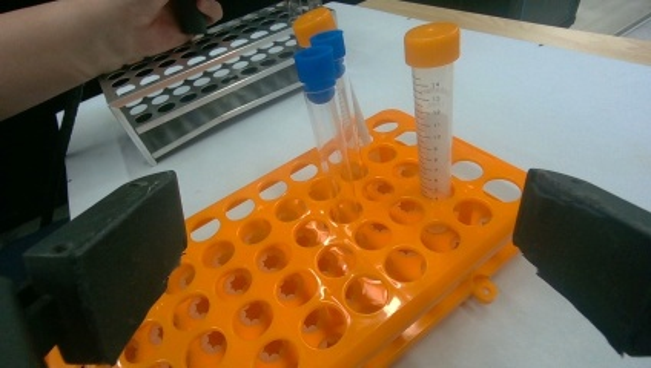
How distant is pixel x=370, y=324 from pixel x=77, y=224? Answer in mm. Digits only. 107
What distance separates pixel x=270, y=206 from the camera? Answer in mm. Digits only. 192
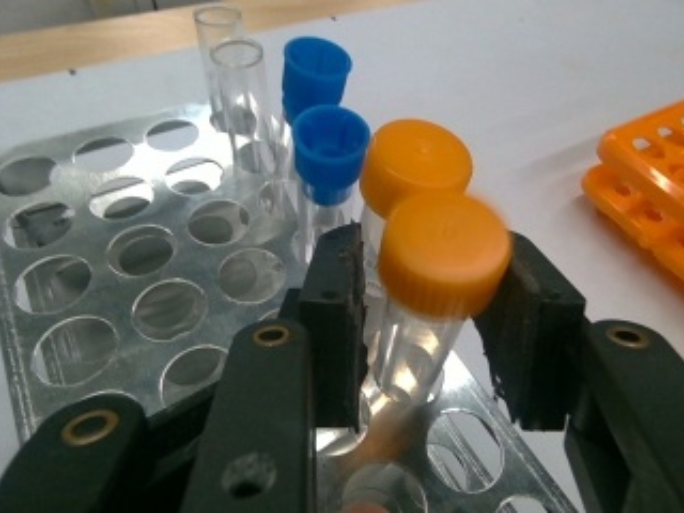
How distant is pixel x=467, y=332 from pixel x=605, y=116? Answer in mm. Digits only. 226
What distance separates pixel x=460, y=430 from the camera? Answer in mm. Digits only. 112
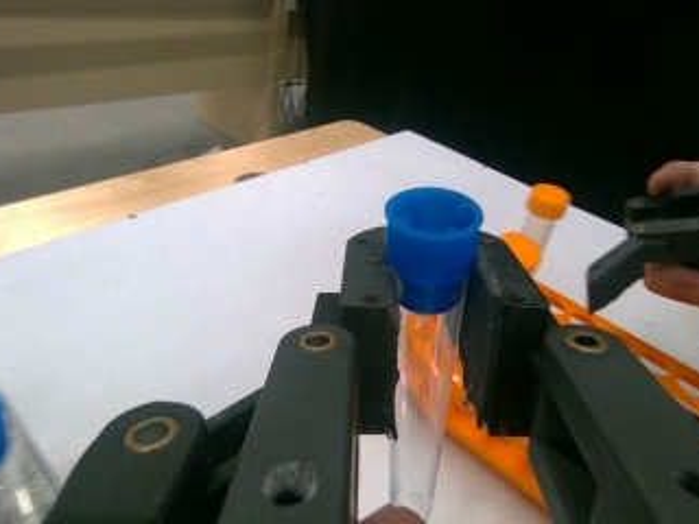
How distant is pixel x=457, y=398 from pixel x=252, y=380? Answer in mm. Digits only. 120
What distance separates pixel x=566, y=70 from the camera? Answer in mm. Digits only. 1057
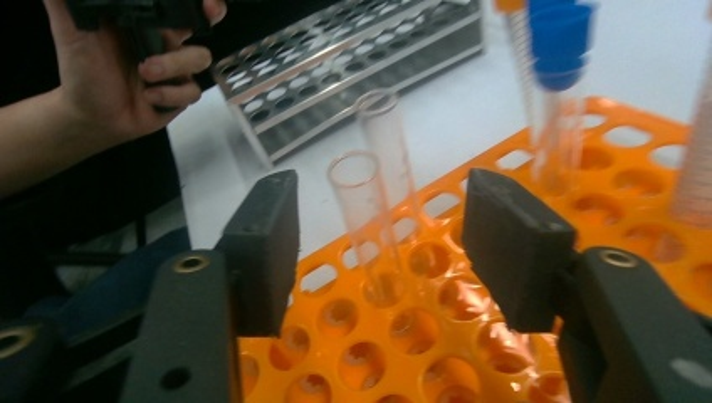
How distant is pixel x=546, y=382 from pixel x=434, y=308? Answer in mm. Digits only. 42
What distance separates pixel x=197, y=59 from the camera? Answer in mm. Digits only. 307
